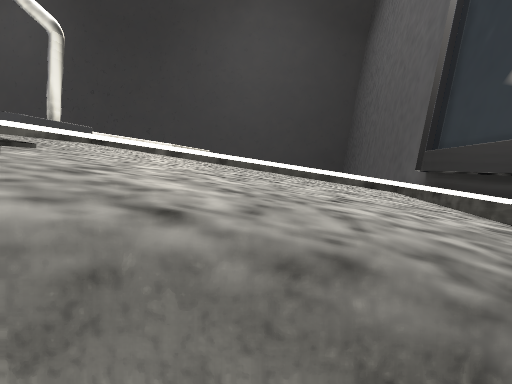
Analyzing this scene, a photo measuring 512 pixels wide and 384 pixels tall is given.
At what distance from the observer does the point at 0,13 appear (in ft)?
13.919

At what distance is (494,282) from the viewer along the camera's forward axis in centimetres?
18.1

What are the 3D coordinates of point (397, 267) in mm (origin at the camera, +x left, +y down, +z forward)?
(-84, 45, 181)

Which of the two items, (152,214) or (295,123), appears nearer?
(152,214)

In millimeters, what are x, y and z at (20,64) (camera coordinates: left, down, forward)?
(3298, -1785, 4256)

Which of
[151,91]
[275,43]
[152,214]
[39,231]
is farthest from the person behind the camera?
[151,91]

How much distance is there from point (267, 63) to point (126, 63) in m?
1.873

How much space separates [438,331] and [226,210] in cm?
19.7

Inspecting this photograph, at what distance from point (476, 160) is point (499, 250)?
0.545 m

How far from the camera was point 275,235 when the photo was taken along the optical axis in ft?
0.699

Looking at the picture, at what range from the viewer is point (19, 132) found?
1.165 meters

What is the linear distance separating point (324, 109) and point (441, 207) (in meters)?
3.030

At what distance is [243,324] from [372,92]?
109.10 inches

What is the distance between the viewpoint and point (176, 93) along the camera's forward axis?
3924 millimetres

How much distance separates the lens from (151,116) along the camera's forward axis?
400.4cm

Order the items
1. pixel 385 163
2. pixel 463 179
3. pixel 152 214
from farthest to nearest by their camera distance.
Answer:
pixel 385 163 → pixel 463 179 → pixel 152 214

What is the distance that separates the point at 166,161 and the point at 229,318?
36.83 inches

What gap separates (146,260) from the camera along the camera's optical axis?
0.432 feet

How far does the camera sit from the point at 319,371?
0.252 feet

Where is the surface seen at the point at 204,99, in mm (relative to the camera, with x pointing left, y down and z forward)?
(656, -1178, 3871)

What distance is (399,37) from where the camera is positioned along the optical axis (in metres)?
1.912

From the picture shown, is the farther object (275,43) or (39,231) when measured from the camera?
(275,43)
